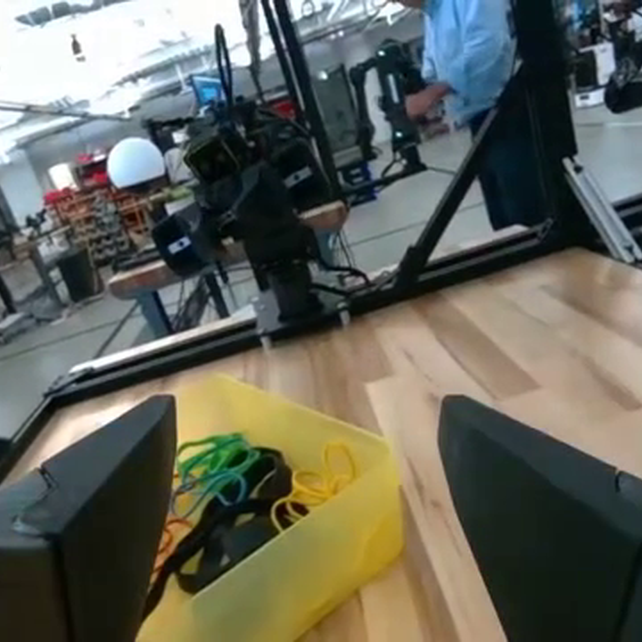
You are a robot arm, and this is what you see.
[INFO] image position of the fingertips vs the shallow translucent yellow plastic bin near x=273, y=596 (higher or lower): higher
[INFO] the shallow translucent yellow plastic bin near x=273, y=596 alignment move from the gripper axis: left by 0.8 cm, then down by 17.7 cm
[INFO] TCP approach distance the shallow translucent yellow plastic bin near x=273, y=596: 13.5 cm
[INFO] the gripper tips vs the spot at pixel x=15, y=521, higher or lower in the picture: higher
